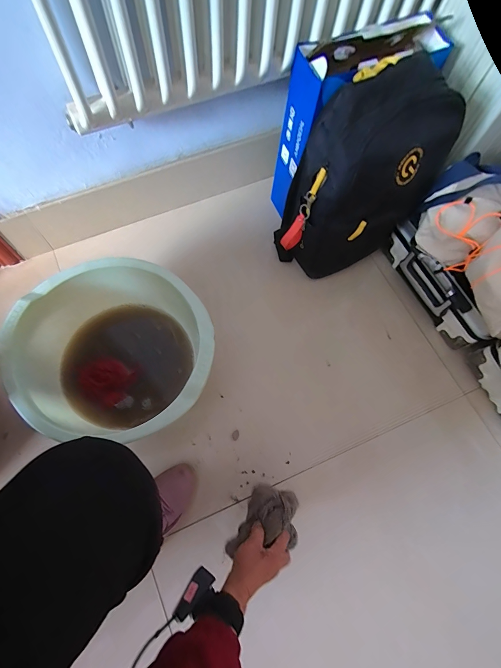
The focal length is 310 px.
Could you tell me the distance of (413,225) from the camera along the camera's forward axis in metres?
0.779

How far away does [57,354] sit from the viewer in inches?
24.72

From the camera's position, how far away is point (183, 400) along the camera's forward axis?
53.7 centimetres

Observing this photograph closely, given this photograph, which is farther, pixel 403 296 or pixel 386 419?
pixel 403 296

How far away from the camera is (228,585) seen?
0.413m

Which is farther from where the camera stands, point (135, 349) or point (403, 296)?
point (403, 296)

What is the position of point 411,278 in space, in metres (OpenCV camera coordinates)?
(0.382, -0.126, 0.794)

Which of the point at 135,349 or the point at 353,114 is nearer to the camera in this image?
the point at 353,114

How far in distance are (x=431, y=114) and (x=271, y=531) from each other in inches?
28.77

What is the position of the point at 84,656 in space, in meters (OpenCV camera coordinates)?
(-0.304, 0.590, 0.485)

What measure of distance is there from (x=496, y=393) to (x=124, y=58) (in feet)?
3.123

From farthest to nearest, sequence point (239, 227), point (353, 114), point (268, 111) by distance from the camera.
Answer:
point (239, 227), point (268, 111), point (353, 114)

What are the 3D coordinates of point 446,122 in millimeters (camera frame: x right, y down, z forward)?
(331, -354, 597)

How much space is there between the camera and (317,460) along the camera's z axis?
663 millimetres

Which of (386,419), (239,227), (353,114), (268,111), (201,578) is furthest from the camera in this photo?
(239,227)

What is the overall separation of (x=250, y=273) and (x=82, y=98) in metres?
0.602

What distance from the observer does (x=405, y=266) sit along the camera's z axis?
0.791 metres

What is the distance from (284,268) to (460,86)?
1.745 feet

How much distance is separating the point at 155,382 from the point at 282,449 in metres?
0.317

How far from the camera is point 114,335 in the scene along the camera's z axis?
66.5 centimetres

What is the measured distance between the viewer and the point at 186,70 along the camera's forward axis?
0.586m

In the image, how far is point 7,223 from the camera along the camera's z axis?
69.4 cm

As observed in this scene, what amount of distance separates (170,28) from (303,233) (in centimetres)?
40.1
